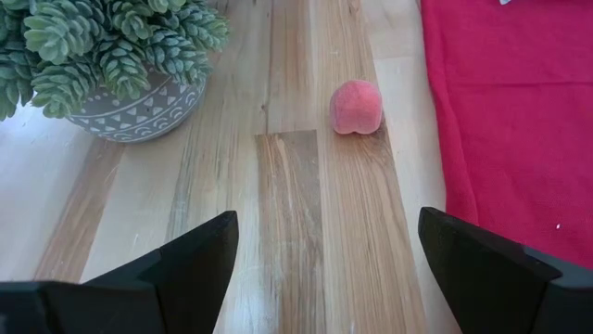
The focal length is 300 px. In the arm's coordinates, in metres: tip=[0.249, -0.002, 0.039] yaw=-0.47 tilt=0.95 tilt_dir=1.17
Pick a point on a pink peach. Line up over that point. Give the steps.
Pink peach: at (357, 107)
Going straight down, the gripper lands at: (330, 261)
Gap right in the image ≈ 0.021 m
Gap up in the image ≈ 0.079 m
Image right, in the arm's axes = (cos(yaw), sin(yaw)) = (cos(-0.47), sin(-0.47)) = (0.892, -0.453)
Image up, in the arm's axes = (-sin(yaw), cos(yaw)) = (0.453, 0.892)
Move = gap right × image right + gap up × image up = 0.021 × (0.892, -0.453) + 0.079 × (0.453, 0.892) = (0.055, 0.061) m
Goal = tip + move = (0.249, -0.002) + (0.055, 0.061) = (0.304, 0.059) m
Distance to move = √(0.055² + 0.061²) = 0.082 m
Lined up before moving (within 0.02 m)? 0.082 ≥ 0.02, so no
